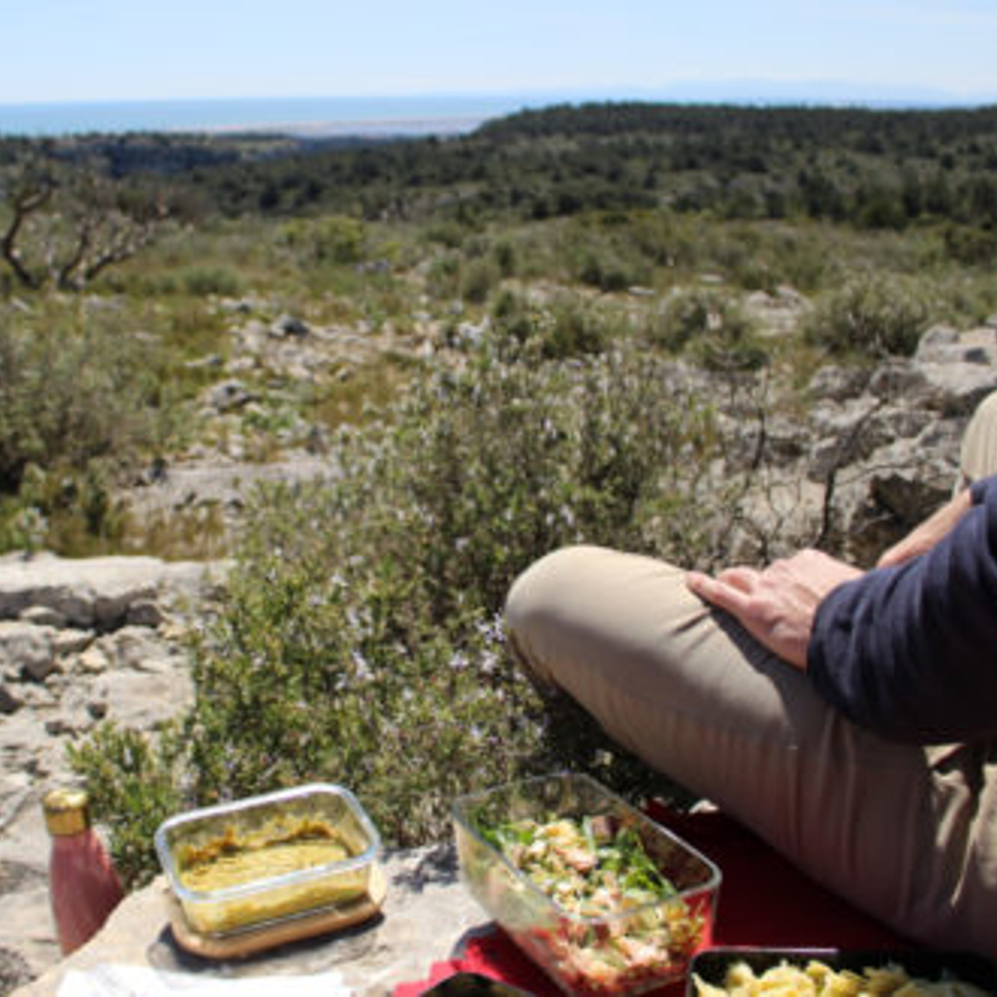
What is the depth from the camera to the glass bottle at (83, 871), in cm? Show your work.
Opposite edges: (60, 788), (90, 941)
True span across the line of sight: about 31.1 cm
Apparent span = sqrt((90 - 60)^2 + (941 - 788)^2) = 156 px
Focal length: about 1190 px
Depth = focal length * true span / apparent span = 1190 * 31.1 / 156 = 237.2 cm
